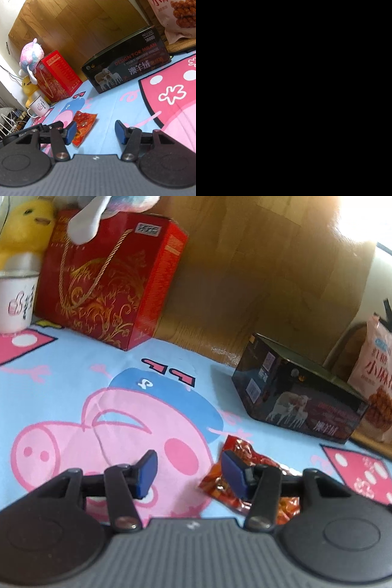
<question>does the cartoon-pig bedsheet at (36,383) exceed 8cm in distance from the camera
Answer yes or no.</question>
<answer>Yes.</answer>
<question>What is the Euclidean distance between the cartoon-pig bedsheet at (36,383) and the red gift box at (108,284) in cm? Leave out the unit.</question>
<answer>17.1</answer>
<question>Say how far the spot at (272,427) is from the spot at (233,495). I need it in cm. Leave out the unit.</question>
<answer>13.7</answer>
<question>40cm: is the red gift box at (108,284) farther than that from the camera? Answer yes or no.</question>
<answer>No.</answer>
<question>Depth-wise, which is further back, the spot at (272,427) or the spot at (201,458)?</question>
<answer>spot at (272,427)</answer>
